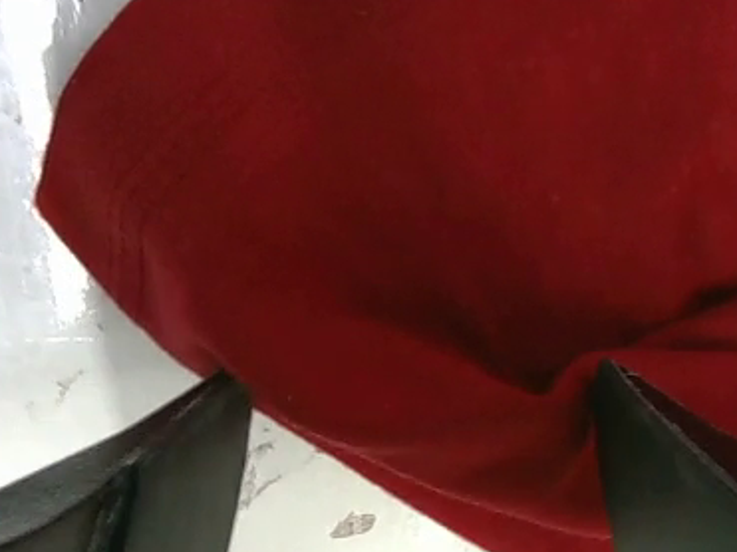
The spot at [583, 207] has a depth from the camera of 16.0 cm.
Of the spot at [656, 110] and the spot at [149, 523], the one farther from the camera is the spot at [656, 110].
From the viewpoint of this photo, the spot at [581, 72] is 15.1 cm away.
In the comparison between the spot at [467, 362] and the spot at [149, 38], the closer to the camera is the spot at [149, 38].
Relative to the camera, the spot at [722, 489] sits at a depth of 8.4 cm.
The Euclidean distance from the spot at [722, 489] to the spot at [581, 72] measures 9.2 cm.
